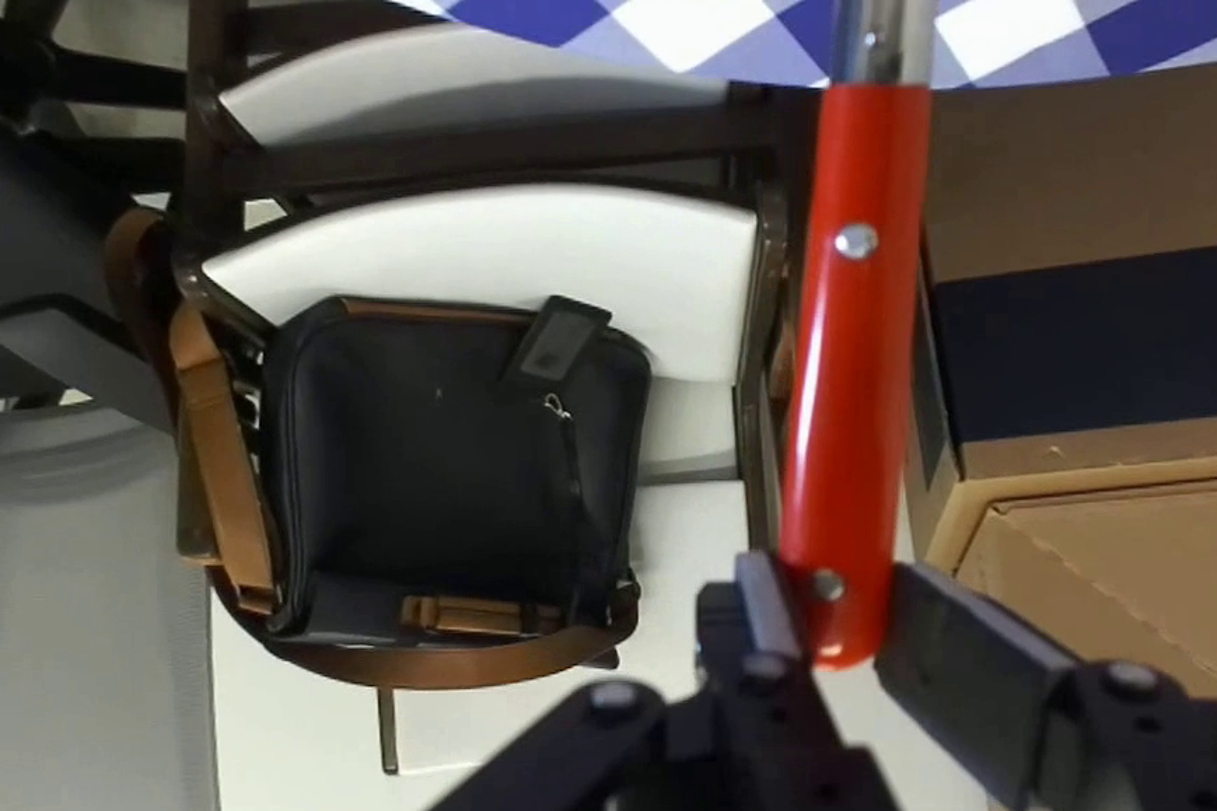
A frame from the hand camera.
What is the true length of the red handle seen at 857,306, not its size in pixels? approximately 88 millimeters
Edge to edge, how wide is the red handle seen at 857,306? approximately 17 millimeters
Where along the depth axis is the red handle seen at 857,306, counting from the camera? approximately 154 millimeters
